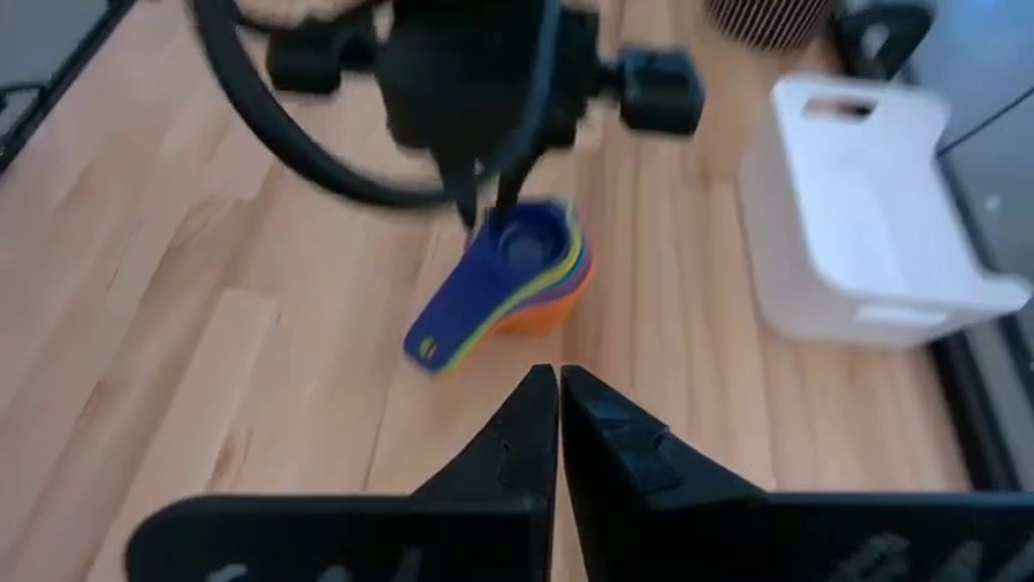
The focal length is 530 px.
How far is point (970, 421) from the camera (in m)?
0.357
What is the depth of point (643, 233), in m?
0.425
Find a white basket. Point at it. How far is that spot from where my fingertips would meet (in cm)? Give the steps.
Where the fingertips would meet: at (564, 385), depth ~ 10.9 cm
White basket: at (837, 233), depth ~ 43.6 cm
Ahead = object depth - fingertip depth = 43.6 - 10.9 = 32.7 cm
Right of the fingertips ~ 26.0 cm
Down from the fingertips ~ -7.0 cm
Distance = sqrt(ahead**2 + right**2 + down**2) = sqrt(32.7**2 + 26.0**2 + (-7.0)**2) = 42.4 cm
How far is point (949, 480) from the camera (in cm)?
34.7
